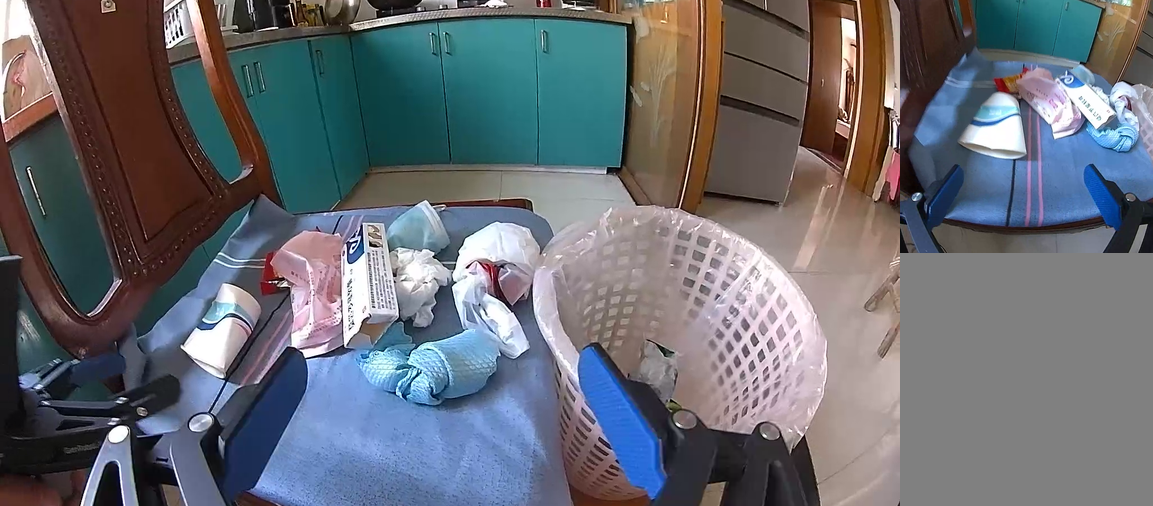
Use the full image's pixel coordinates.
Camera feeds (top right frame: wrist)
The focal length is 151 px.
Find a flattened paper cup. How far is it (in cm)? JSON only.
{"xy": [996, 128], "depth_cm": 19.9}
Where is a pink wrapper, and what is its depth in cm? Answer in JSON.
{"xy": [1050, 102], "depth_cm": 25.4}
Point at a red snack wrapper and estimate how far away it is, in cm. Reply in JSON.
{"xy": [1008, 83], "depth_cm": 28.9}
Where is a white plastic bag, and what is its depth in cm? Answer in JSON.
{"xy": [1123, 100], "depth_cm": 25.6}
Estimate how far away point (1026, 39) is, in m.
1.369
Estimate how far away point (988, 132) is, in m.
0.198
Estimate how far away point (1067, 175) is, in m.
0.189
